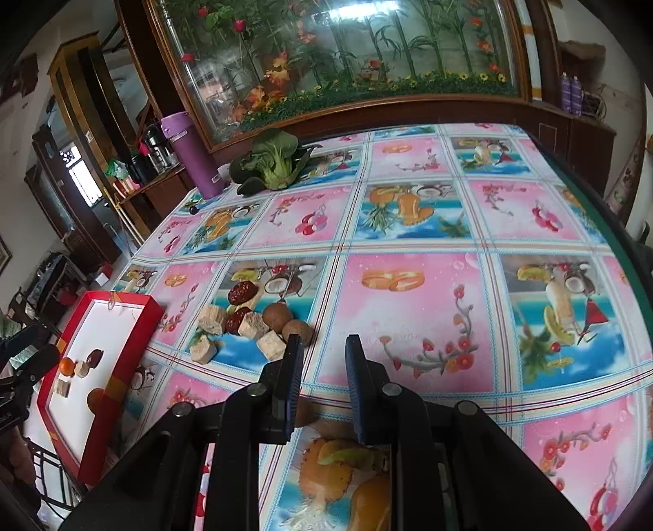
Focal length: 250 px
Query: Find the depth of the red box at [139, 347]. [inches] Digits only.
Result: 9.0
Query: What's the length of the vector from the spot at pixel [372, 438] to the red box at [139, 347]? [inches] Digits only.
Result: 11.3
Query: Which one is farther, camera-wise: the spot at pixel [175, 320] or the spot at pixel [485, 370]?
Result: spot at pixel [175, 320]
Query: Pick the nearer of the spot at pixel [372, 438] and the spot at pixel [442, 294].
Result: spot at pixel [372, 438]
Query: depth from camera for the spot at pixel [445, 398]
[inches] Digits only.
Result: 5.2
